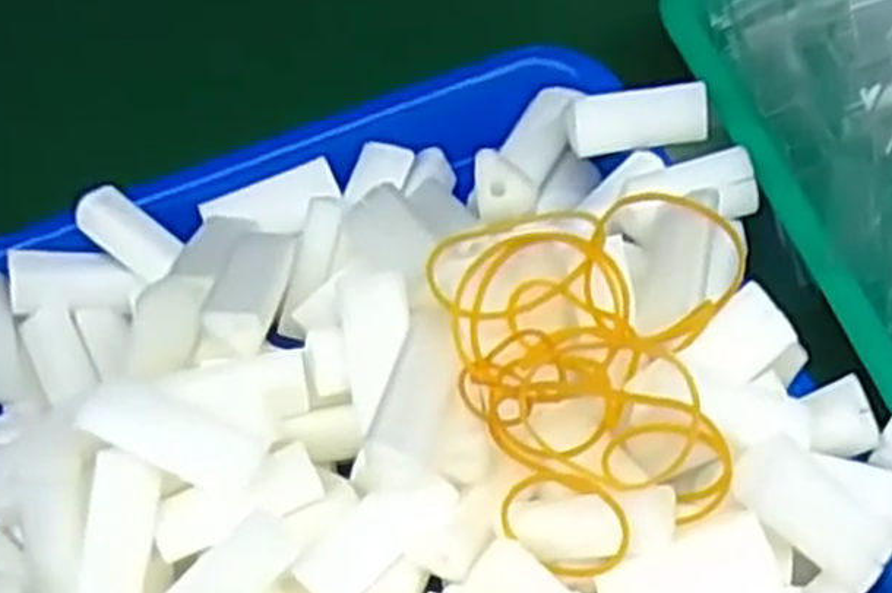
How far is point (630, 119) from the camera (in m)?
0.34
